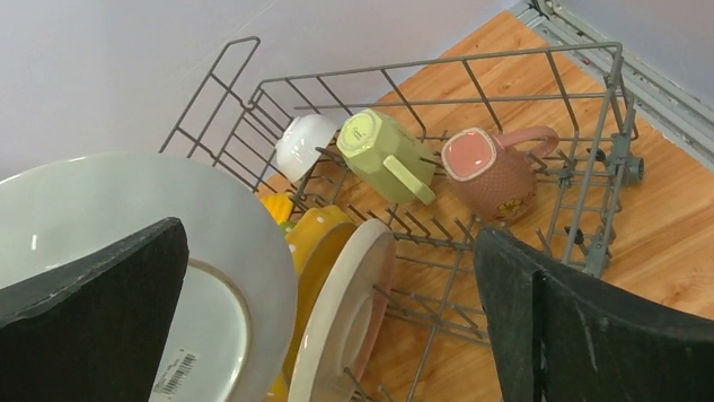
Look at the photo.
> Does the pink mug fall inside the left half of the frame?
no
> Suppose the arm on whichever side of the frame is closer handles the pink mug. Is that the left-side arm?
no
